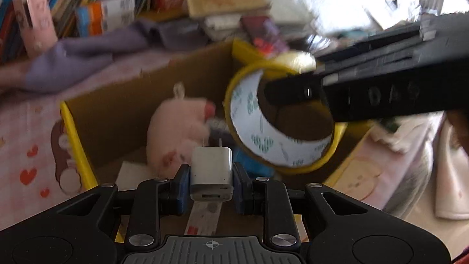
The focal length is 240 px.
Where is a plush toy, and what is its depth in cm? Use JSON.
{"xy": [177, 133], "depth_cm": 25.3}
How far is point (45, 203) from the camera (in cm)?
25.0
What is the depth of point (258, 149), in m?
0.183
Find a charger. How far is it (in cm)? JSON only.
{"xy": [212, 172], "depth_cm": 13.7}
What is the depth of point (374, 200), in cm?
26.7
